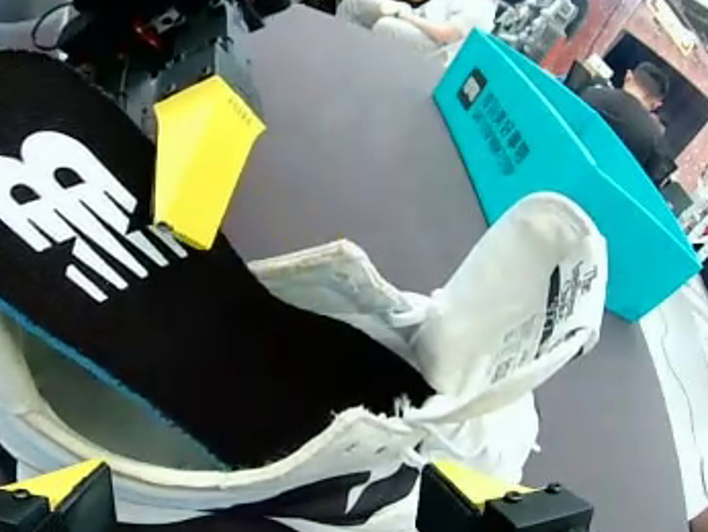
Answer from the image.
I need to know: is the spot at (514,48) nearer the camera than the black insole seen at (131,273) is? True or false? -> False.
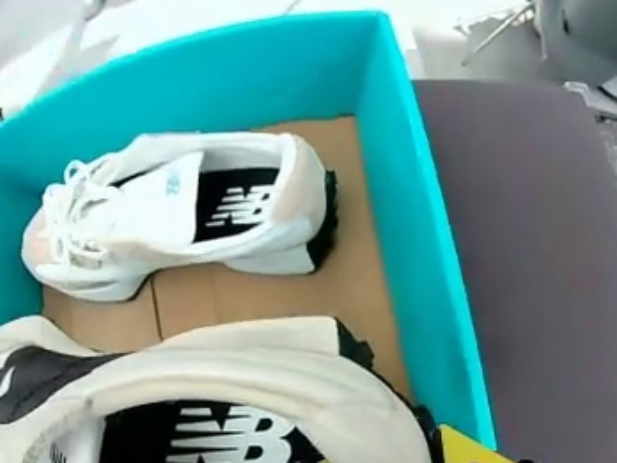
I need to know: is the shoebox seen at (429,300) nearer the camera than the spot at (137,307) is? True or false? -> True.
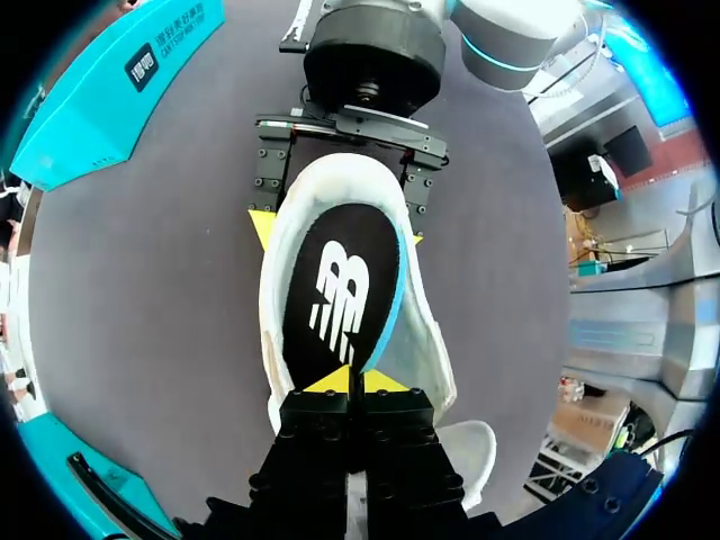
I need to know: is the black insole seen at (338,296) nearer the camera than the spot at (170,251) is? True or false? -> True.
